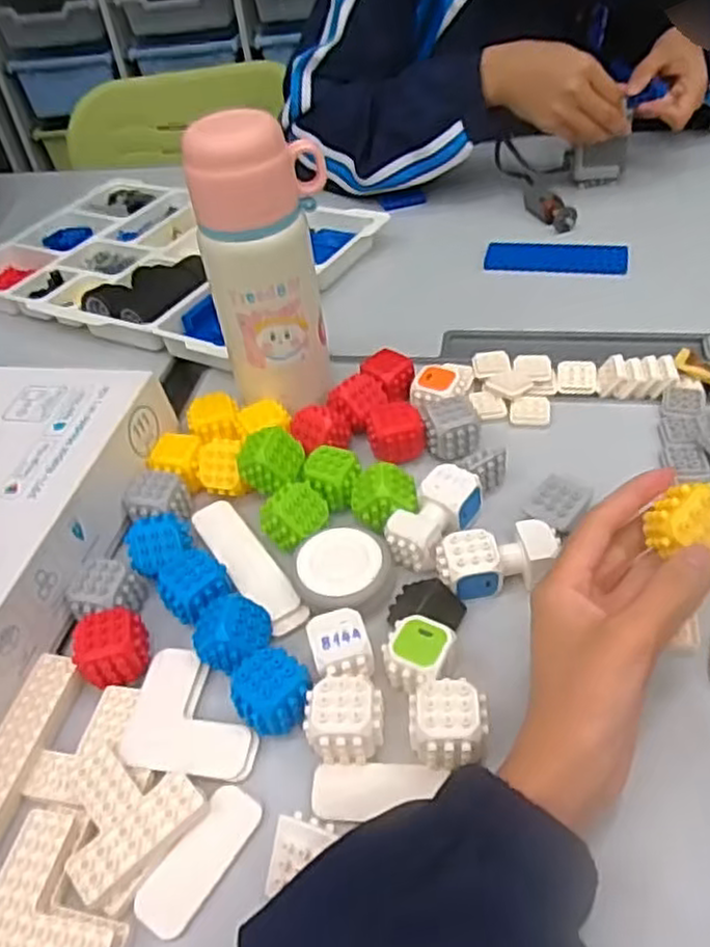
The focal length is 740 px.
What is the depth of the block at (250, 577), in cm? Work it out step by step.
Opposite edges: (205, 505), (296, 629)
True size: about 9.5 cm
Size in pixels = sqrt((296 - 205)^2 + (629 - 505)^2) = 154 px
Distance = focal length * true size / size in pixels = 740 * 9.5 / 154 = 45.6 cm
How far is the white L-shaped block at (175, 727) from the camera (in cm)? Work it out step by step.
Opposite edges: (120, 740), (259, 740)
True size: about 7.3 cm
Size in pixels = 259 - 120 = 139 px
Distance = focal length * true size / size in pixels = 740 * 7.3 / 139 = 38.9 cm
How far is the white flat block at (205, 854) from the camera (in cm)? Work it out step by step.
Opposite edges: (246, 792), (148, 930)
True size: about 7.7 cm
Size in pixels = sqrt((246 - 148)^2 + (930 - 792)^2) = 169 px
Distance = focal length * true size / size in pixels = 740 * 7.7 / 169 = 33.7 cm
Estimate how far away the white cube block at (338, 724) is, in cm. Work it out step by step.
Opposite edges: (344, 673), (344, 764)
True size: about 4.5 cm
Size in pixels = 764 - 673 = 91 px
Distance = focal length * true size / size in pixels = 740 * 4.5 / 91 = 36.6 cm
